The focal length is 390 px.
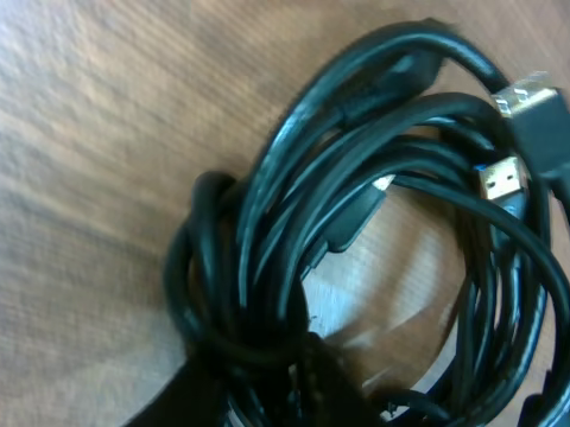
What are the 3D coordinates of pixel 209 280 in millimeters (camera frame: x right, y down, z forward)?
(-17, 15, 84)

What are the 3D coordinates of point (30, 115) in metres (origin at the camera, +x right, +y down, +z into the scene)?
(-0.056, -0.021, 0.081)

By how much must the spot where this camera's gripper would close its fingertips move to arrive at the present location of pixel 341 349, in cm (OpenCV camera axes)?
(2.5, 1.3, 3.9)

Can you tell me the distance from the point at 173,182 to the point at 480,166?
90 millimetres

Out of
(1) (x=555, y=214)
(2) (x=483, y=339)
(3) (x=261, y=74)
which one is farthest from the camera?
(1) (x=555, y=214)

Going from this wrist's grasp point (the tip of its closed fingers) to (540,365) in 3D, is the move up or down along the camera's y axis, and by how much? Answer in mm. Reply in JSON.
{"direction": "down", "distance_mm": 45}

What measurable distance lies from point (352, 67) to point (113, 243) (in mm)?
74

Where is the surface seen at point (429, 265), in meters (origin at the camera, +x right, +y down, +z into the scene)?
(0.055, 0.020, 0.149)

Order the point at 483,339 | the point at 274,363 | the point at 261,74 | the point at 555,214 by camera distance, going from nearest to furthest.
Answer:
the point at 274,363
the point at 261,74
the point at 483,339
the point at 555,214

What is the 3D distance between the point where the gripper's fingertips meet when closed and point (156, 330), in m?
0.030

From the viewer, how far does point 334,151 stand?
0.097 meters

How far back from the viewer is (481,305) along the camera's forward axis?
0.138 m

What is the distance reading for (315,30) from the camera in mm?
111

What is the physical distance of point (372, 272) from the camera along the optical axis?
0.445 feet

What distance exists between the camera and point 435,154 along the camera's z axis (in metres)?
0.112

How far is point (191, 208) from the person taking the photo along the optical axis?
0.093 m

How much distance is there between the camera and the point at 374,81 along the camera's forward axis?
0.102m

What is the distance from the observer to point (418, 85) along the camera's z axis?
4.39 inches

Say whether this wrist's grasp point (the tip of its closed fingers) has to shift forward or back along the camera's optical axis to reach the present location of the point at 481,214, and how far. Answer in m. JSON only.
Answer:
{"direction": "forward", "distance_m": 0.022}

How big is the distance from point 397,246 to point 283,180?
6.4 centimetres

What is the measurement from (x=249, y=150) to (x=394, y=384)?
108mm

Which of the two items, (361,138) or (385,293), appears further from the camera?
(385,293)

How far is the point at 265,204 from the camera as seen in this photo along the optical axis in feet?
0.301

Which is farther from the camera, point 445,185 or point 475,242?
point 475,242

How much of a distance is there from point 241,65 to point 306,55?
0.068 ft
